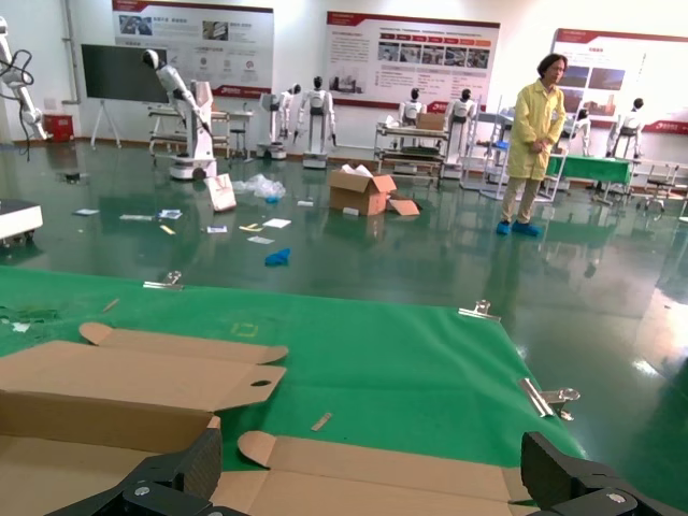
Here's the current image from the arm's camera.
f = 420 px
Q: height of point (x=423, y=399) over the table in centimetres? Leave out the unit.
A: 0.0
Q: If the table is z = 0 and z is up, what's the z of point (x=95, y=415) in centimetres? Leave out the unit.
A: 3.7
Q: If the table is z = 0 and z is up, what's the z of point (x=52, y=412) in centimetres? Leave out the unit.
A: 3.6
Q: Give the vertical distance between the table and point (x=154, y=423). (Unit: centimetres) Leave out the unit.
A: 3.6
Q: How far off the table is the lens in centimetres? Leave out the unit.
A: 34.9
